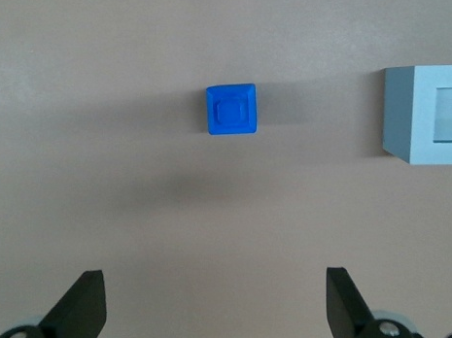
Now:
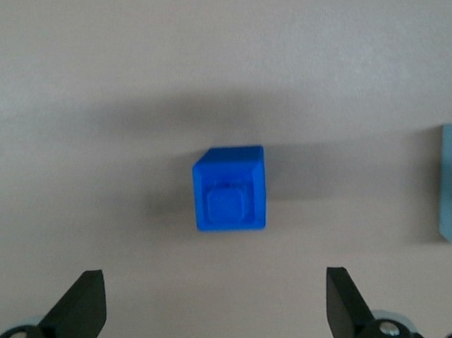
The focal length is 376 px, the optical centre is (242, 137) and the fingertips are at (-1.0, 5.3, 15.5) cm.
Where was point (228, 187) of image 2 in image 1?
[231, 100]
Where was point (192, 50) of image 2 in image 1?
[204, 11]
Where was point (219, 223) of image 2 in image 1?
[225, 124]
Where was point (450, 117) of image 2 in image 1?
[391, 62]
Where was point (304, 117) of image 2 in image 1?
[285, 62]
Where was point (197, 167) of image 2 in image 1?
[209, 90]
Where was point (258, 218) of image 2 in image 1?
[251, 123]
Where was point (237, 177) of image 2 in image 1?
[237, 95]
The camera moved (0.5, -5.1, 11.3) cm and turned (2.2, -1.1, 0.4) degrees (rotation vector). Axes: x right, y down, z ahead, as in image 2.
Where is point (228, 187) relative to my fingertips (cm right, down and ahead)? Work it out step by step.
Match in image 1: (231, 100)
Lens distortion: small
With the camera's turn undone = (231, 100) rotated by (-2.2, 1.1, -0.4) degrees = (238, 115)
Disparity in y = 115 − 187 = -72 px
Pixels from centre = 115 − 137 = -22 px
Depth = (focal length × move down − pixels from centre × move ahead) / disparity = (376 × (-5.1) − (-22) × 11.3) / (-72) = (-1917.6 − (-248.6)) / (-72) = -1669 / (-72) = 23.2 cm
Right of the camera = (x − centre x) × depth / focal length = (228 − 242) × 23.2 / 376 = -0.9 cm
Down from the camera = (y − centre y) × depth / focal length = (187 − 137) × 23.2 / 376 = 3.1 cm
Offset = (right, down, depth) − fingertips = (-0.9, 3.1, 23.2) − (-1.0, 5.3, 15.5) = (0.1, -2.2, 7.7) cm
Between the fingers? no
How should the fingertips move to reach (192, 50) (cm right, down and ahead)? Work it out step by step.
Match in image 1: (204, 11)
Lens distortion: small
With the camera's turn undone = (204, 11) rotated by (-2.2, 1.1, -0.4) degrees = (211, 27)
Disparity in y = 27 − 50 = -23 px
Pixels from centre = 27 − 137 = -110 px
Depth = (focal length × move down − pixels from centre × move ahead) / disparity = (376 × (-5.1) − (-110) × 11.3) / (-23) = (-1917.6 − (-1243)) / (-23) = -674.6 / (-23) = 29.3 cm
Right of the camera = (x − centre x) × depth / focal length = (192 − 242) × 29.3 / 376 = -3.9 cm
Down from the camera = (y − centre y) × depth / focal length = (50 − 137) × 29.3 / 376 = -6.8 cm
Offset = (right, down, depth) − fingertips = (-3.9, -6.8, 29.3) − (-1.0, 5.3, 15.5) = (-2.9, -12.1, 13.8) cm
Between the fingers? no
